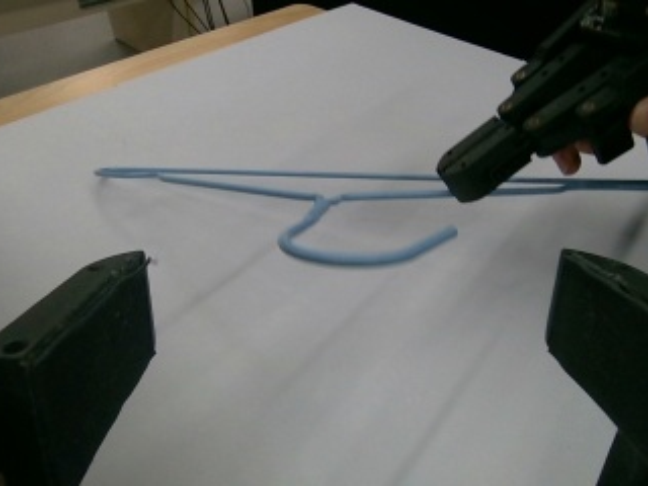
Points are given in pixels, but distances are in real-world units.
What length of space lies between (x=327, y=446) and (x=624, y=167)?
357mm

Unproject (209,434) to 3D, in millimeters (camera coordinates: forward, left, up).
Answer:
(211, 56, -93)

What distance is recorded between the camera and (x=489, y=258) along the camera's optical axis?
309 mm

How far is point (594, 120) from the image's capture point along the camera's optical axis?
0.196 meters

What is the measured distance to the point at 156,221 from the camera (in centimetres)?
31.1

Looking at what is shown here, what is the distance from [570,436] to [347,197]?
20.7 cm

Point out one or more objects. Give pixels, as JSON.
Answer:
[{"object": "hanger", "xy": [320, 199]}]

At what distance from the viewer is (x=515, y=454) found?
0.712ft

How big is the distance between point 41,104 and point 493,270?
462 mm

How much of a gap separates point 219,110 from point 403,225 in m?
0.220

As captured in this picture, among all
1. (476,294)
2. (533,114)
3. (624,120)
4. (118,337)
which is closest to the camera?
(118,337)

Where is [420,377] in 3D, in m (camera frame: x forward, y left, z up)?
(0.242, -0.052, -0.073)

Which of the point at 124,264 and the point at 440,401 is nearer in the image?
the point at 124,264

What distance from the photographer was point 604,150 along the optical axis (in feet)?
0.737

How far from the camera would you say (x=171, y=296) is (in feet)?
0.873

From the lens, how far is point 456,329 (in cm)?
26.6

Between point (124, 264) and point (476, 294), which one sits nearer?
point (124, 264)

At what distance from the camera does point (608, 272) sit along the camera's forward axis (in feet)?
0.267
